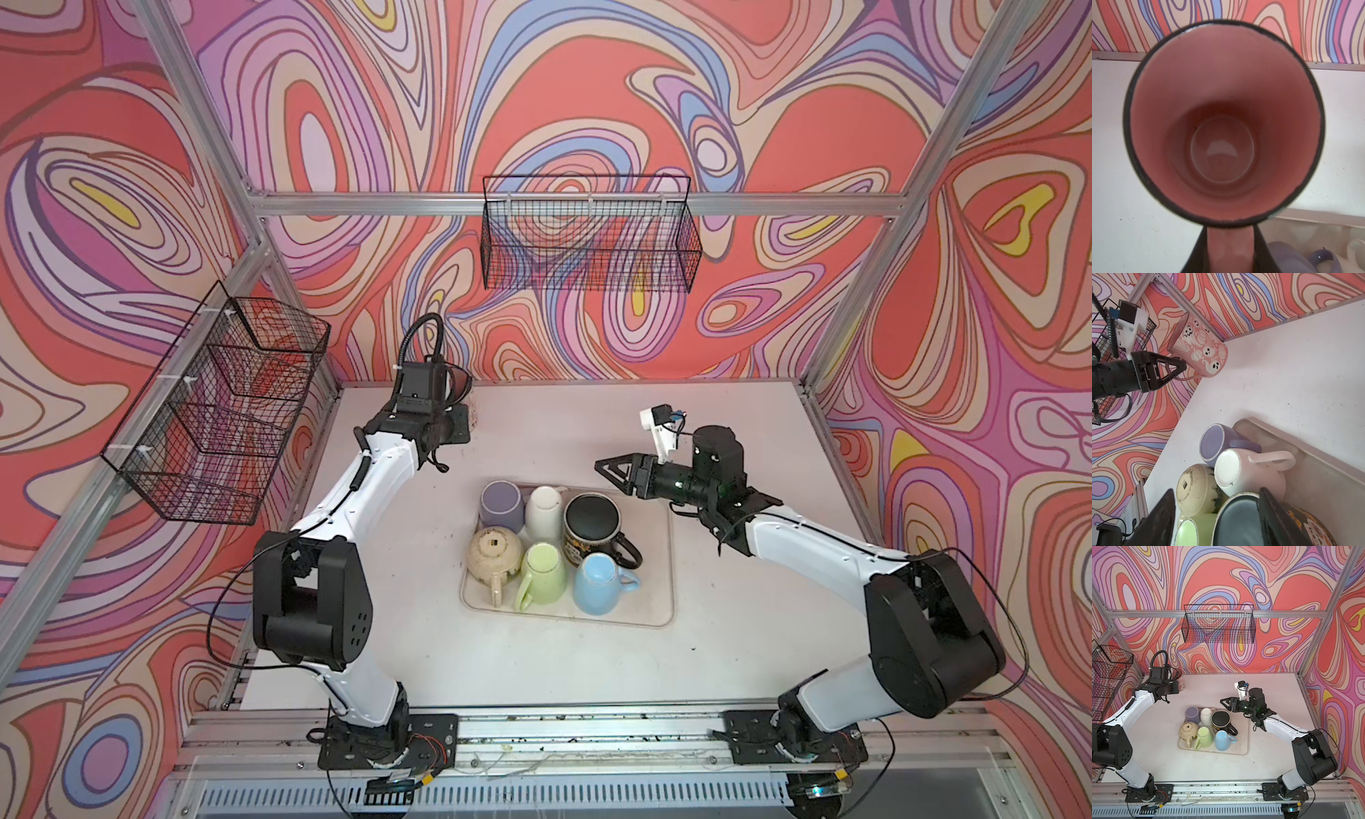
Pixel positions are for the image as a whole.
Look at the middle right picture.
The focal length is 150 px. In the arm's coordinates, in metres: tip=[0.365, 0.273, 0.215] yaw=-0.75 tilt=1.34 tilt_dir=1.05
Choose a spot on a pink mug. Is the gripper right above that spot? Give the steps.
Pink mug: pixel (1202, 348)
Going straight down, the gripper lands at: (1320, 533)
Error right in the picture ≈ -0.041 m
Error up in the picture ≈ 0.276 m
Picture right, in the arm's axes = (cos(yaw), sin(yaw)) = (cos(-0.75), sin(-0.75)) = (0.732, -0.682)
Picture up, in the arm's axes = (-sin(yaw), cos(yaw)) = (0.682, 0.732)
Move = error right × picture right + error up × picture up = -0.041 × (0.732, -0.682) + 0.276 × (0.682, 0.732) = (0.158, 0.230) m
Goal = tip + move = (0.365, 0.273) + (0.158, 0.230) = (0.523, 0.503) m
Length of the move = √(0.158² + 0.230²) = 0.279 m
Lined up (within 0.02 m)? 0.279 ≥ 0.02, so no
